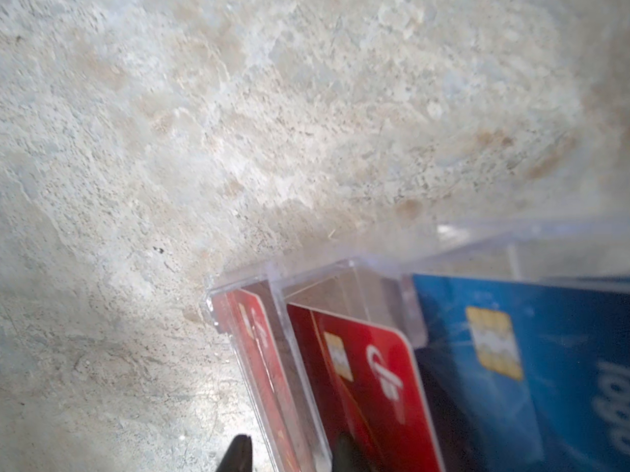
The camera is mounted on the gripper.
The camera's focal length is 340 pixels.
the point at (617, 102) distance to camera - 13 centimetres
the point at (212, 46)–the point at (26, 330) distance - 13 centimetres
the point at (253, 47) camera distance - 13 centimetres
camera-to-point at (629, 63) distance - 12 centimetres
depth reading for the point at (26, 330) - 13 centimetres
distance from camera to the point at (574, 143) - 13 centimetres
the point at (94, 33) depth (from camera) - 13 centimetres
